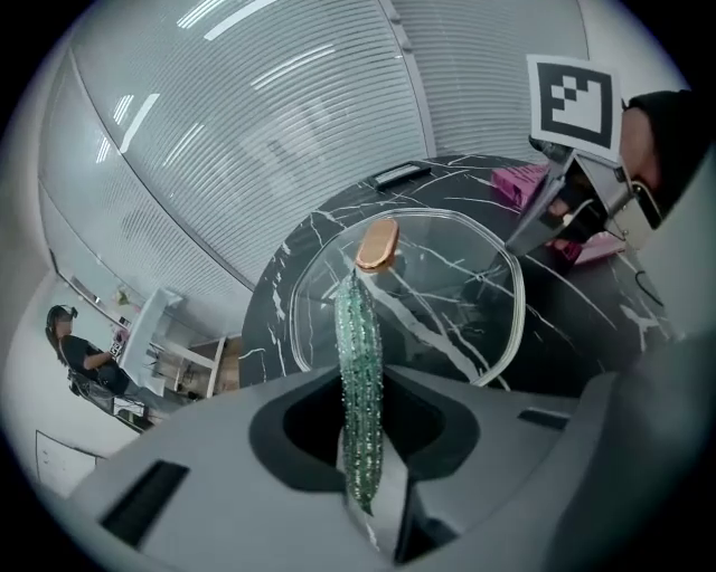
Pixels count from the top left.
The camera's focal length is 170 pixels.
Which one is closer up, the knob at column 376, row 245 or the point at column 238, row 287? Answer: knob at column 376, row 245
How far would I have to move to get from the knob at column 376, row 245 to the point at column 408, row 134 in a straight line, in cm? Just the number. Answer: 56.8
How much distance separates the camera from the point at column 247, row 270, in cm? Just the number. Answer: 82.5
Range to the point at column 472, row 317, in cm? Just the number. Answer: 14.5
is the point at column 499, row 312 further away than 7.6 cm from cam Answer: Yes
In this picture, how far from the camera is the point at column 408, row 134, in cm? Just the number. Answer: 43.8
